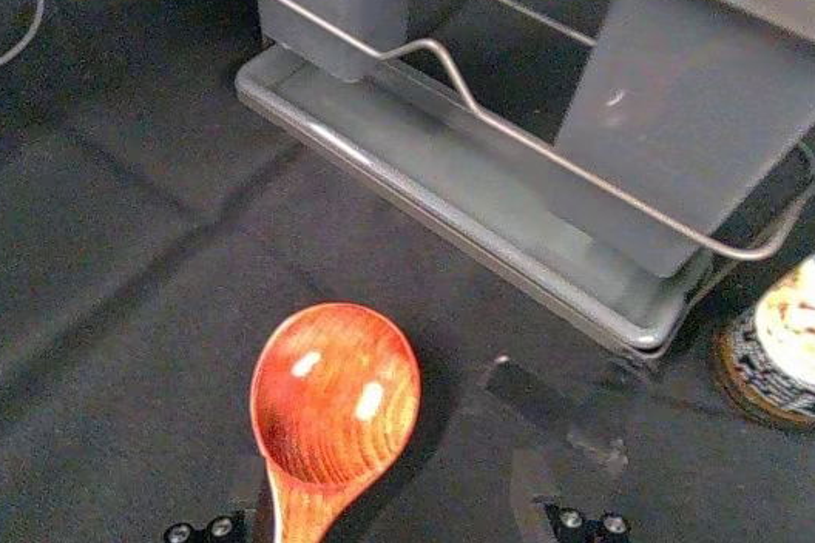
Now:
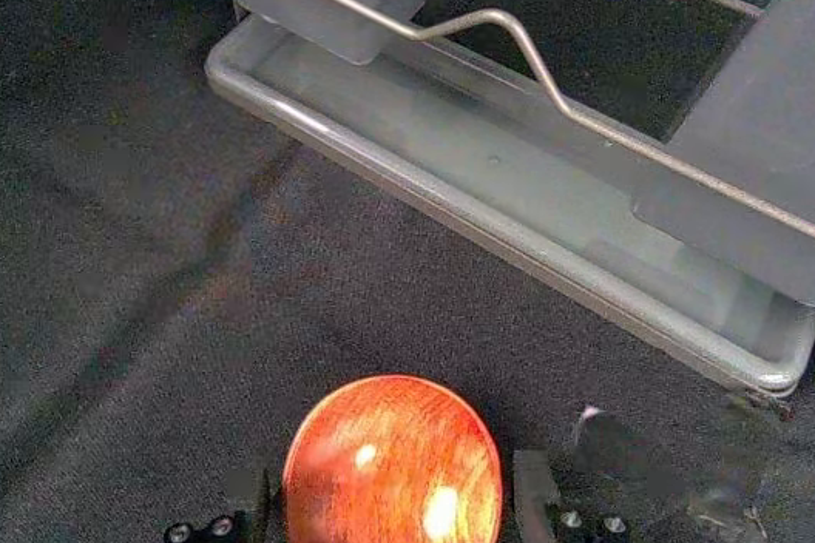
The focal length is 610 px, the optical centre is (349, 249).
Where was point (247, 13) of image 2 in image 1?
[272, 42]
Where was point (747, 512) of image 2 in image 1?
[614, 443]
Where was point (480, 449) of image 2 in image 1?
[406, 365]
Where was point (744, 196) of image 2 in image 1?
[593, 178]
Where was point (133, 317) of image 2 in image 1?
[158, 258]
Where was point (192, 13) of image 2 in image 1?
[231, 42]
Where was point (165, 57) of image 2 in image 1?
[207, 73]
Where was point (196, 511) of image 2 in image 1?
[189, 399]
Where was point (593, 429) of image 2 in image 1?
[502, 371]
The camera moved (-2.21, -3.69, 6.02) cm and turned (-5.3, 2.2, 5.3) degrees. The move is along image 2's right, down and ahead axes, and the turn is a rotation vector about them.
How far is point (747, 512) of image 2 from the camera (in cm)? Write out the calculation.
Same point in image 1: (614, 443)
Lens distortion: small
Without the rotation = (614, 443) rotated by (5.3, -2.2, -5.3) degrees = (595, 357)
Shift in y = 357 − 512 = -155 px
Pixels from centre = 357 − 249 = 108 px
Depth = (focal length × move down − pixels from centre × move ahead) ÷ shift = (610 × (-3.69) − 108 × 6.02) ÷ (-155) = (-2250.9 − 650.16) ÷ (-155) = -2901.06 ÷ (-155) = 18.7 cm
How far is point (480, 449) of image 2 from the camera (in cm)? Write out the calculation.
Same point in image 1: (406, 365)
Lens distortion: small
Without the rotation = (406, 365) rotated by (5.3, -2.2, -5.3) degrees = (390, 303)
Shift in y = 303 − 449 = -146 px
Pixels from centre = 303 − 249 = 54 px
Depth = (focal length × move down − pixels from centre × move ahead) ÷ shift = (610 × (-3.69) − 54 × 6.02) ÷ (-146) = (-2250.9 − 325.08) ÷ (-146) = -2575.98 ÷ (-146) = 17.6 cm
